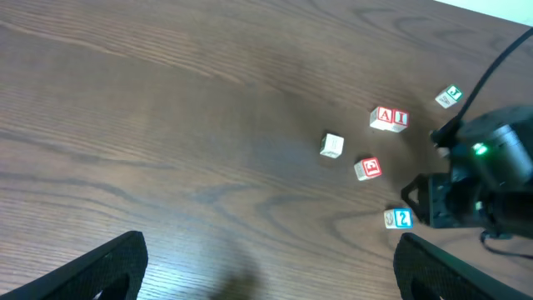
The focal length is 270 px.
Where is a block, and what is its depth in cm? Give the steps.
Position in the image: (331, 141)
Endpoints: (329, 156), (335, 135)
Span in the image = √((335 - 329)² + (156 - 135)²) = 22 px
True span ≈ 3.7 cm
Distance = focal length · true span / span in the image = 270 · 3.7 / 22 = 45.4 cm
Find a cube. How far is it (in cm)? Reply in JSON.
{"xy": [450, 95], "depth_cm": 52.4}
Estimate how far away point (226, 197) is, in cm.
43.6
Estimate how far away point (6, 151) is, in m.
0.413
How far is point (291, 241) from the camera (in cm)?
42.9
